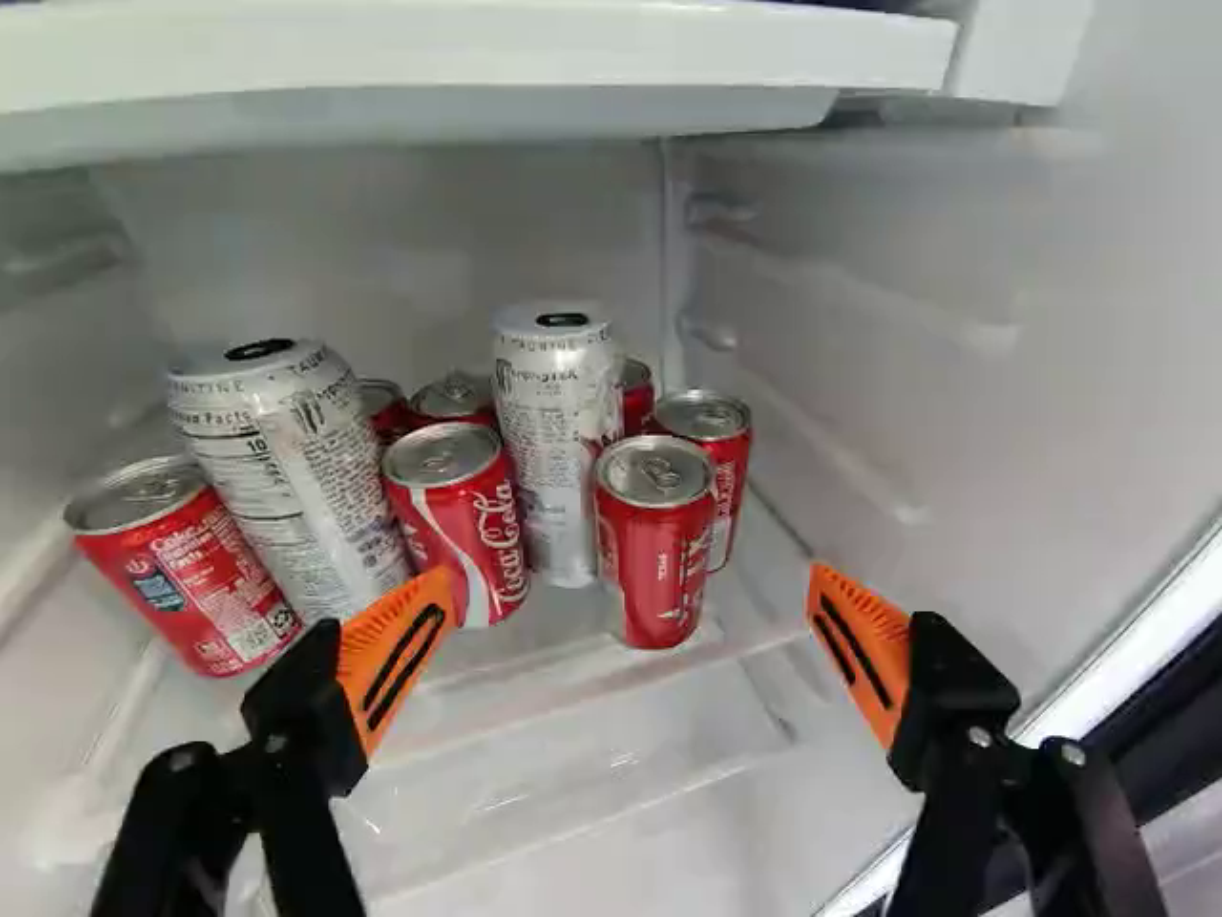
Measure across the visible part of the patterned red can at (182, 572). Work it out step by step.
Physical size ≈ 11.1 cm
Endpoints: (116, 473), (248, 670)
Size in pixels = √((248 - 116)² + (670 - 473)²) = 237 px
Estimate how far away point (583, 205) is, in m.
0.365
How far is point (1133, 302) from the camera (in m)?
0.130
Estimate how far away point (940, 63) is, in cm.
12.0
